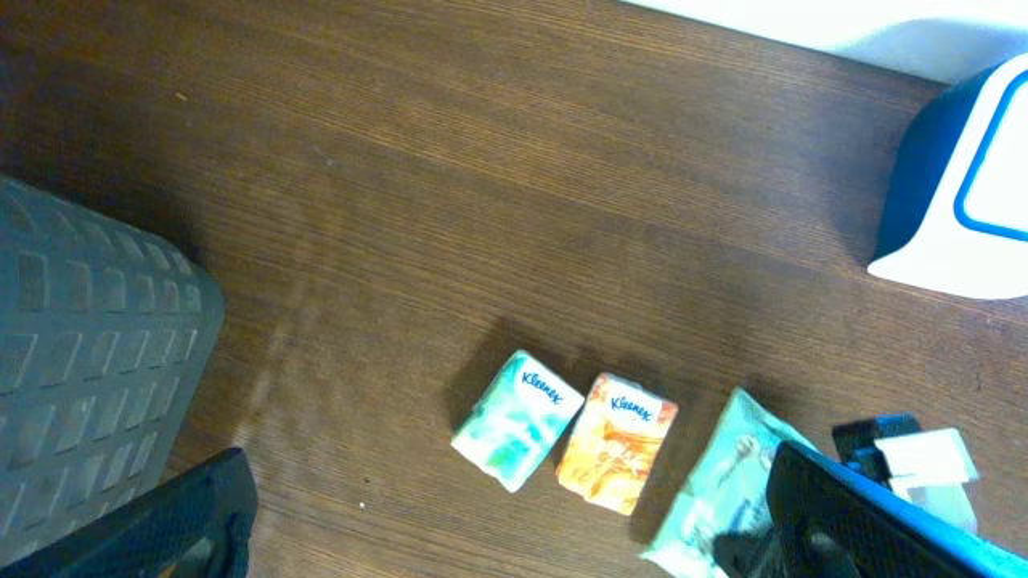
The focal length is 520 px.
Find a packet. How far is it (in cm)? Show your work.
Pixel: (526, 408)
Edge pixels: (481, 468), (552, 373)
Apparent size = √((552 - 481)² + (468 - 373)²) = 119 px
Real size ≈ 7.5 cm
Distance = focal length × real size / apparent size = 520 × 7.5 / 119 = 32.8 cm
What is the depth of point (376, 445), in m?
0.36
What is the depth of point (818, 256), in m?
0.35
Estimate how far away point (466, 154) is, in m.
0.37
